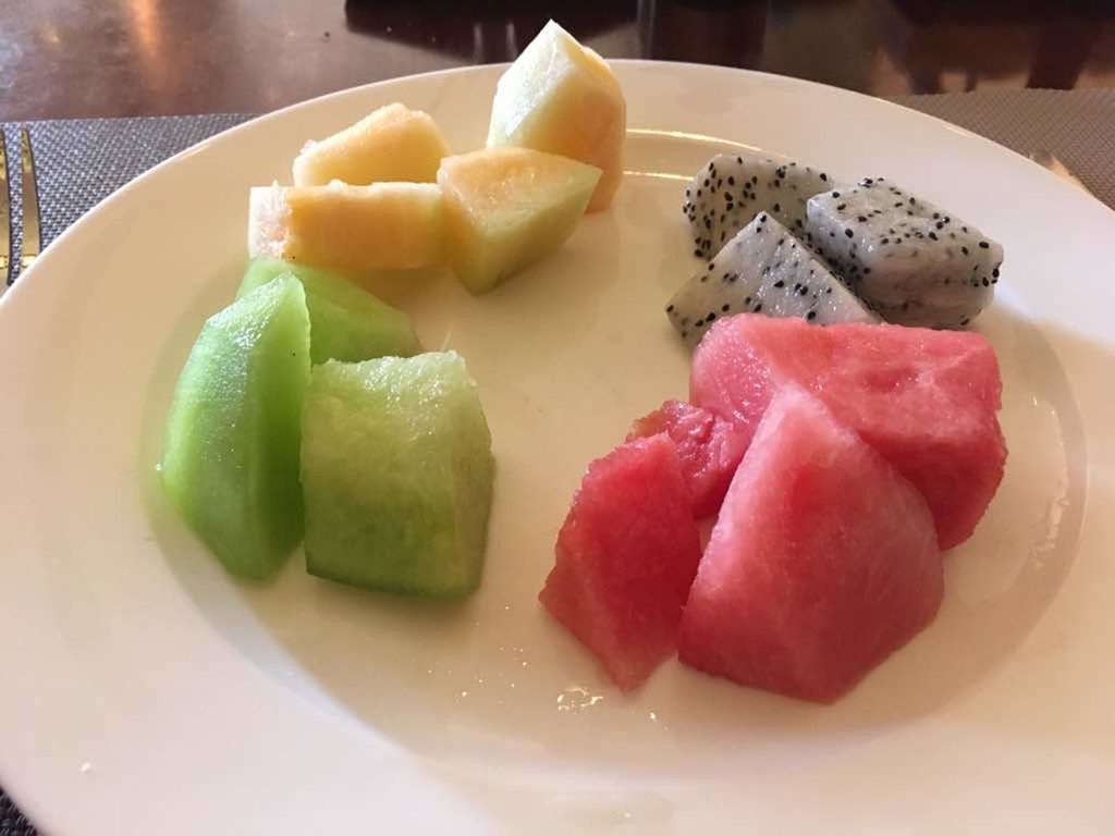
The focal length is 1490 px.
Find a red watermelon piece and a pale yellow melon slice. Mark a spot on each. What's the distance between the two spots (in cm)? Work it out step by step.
Red watermelon piece: pixel (873, 400), depth ≈ 27.6 cm
Pale yellow melon slice: pixel (348, 225), depth ≈ 31.7 cm
Gap in the image plane ≈ 10.9 cm
Depth gap = 31.7 − 27.6 = 4.1 cm
Total distance = √(gap in the image plane² + depth gap²) = √(10.9² + 4.1²) = 11.6 cm
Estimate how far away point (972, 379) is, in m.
0.281
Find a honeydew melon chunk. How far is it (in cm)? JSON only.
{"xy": [242, 429], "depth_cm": 27.4}
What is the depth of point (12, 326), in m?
0.304
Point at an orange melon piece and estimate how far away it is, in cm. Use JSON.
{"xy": [563, 107], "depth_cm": 33.9}
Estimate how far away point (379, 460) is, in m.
0.274
